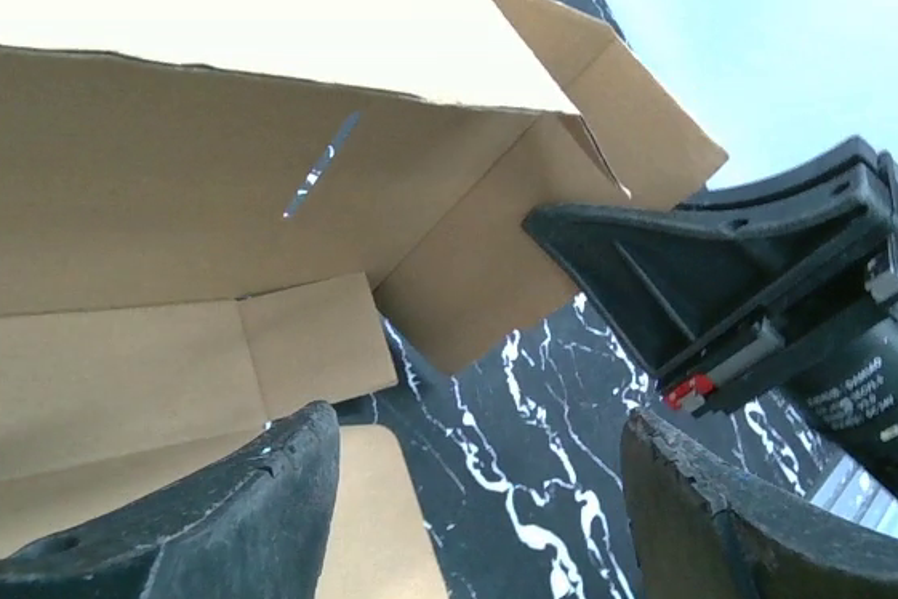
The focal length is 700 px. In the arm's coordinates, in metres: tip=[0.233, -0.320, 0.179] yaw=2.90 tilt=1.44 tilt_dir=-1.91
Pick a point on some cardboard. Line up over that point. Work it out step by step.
Cardboard: at (202, 156)
Where the gripper would land: (215, 556)
Gap right in the picture ≈ -0.058 m
Gap up in the picture ≈ 0.090 m
Picture right, in the arm's axes = (cos(yaw), sin(yaw)) = (cos(2.90), sin(2.90)) = (-0.971, 0.239)
Picture up, in the arm's axes = (-sin(yaw), cos(yaw)) = (-0.239, -0.971)
Move = gap right × picture right + gap up × picture up = -0.058 × (-0.971, 0.239) + 0.090 × (-0.239, -0.971) = (0.035, -0.101) m
New position = tip + move = (0.233, -0.320) + (0.035, -0.101) = (0.268, -0.421) m
Distance to move = √(0.035² + (-0.101)²) = 0.107 m
Lined up already (within 0.02 m)? 0.107 ≥ 0.02, so no
